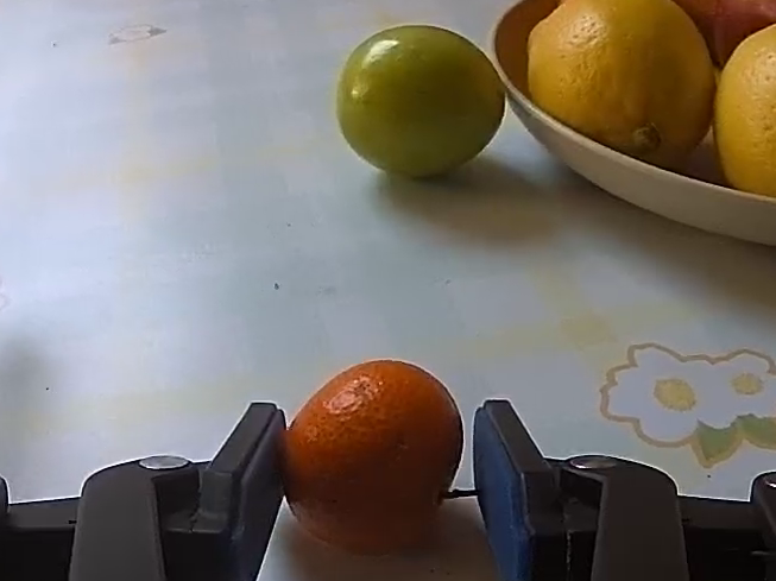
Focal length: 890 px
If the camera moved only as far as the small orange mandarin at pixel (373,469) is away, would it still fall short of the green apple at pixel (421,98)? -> yes
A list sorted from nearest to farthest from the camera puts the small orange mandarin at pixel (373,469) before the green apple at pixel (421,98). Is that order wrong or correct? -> correct
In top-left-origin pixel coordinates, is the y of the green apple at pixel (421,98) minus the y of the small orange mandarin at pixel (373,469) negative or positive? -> negative
